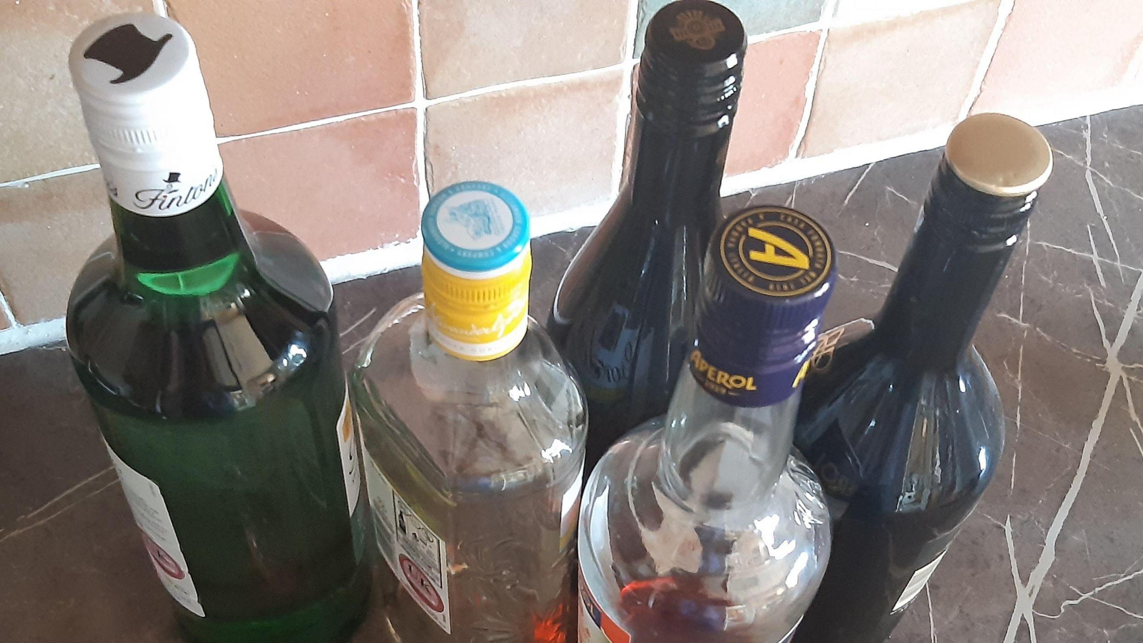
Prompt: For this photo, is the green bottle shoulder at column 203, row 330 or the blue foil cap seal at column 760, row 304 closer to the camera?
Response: It looks like the blue foil cap seal is nearer.

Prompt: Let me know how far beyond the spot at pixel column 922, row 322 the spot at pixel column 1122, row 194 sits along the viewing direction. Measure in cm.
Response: It's 28.3 centimeters deeper.

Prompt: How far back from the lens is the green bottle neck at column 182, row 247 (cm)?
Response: 46.4 centimeters from the camera.

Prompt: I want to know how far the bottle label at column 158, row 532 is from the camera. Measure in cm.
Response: Somewhere near 52.4 centimeters.

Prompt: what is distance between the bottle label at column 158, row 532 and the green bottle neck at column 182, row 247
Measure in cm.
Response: Straight line: 10.9 centimeters.

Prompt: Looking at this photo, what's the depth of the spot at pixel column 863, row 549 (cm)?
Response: It's about 52.2 centimeters away.

